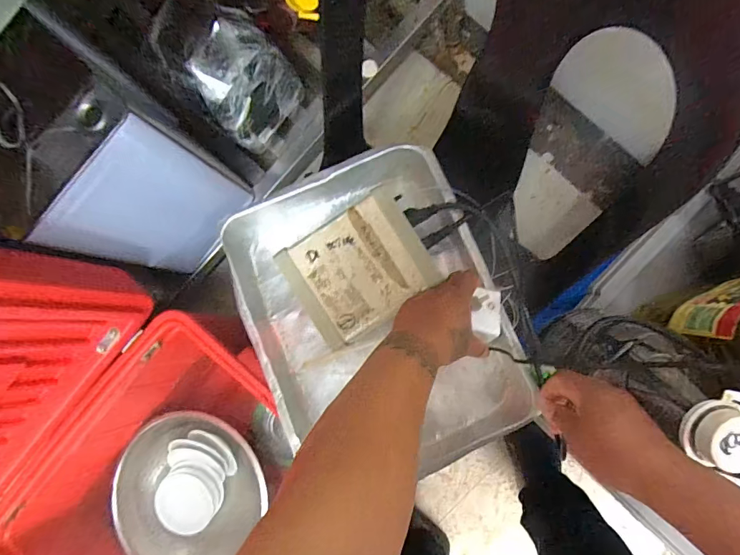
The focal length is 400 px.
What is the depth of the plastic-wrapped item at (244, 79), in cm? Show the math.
Edge pixels: (207, 5), (301, 104)
Real size ≈ 26.4 cm
Size in pixels = √((301 - 207)² + (104 - 5)²) = 137 px
Depth = focal length · real size / size in pixels = 400 · 26.4 / 137 = 77.1 cm
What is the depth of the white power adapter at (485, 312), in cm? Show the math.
Edge pixels: (486, 288), (486, 343)
Real size ≈ 6.6 cm
Size in pixels = 343 - 288 = 55 px
Depth = focal length · real size / size in pixels = 400 · 6.6 / 55 = 48.0 cm
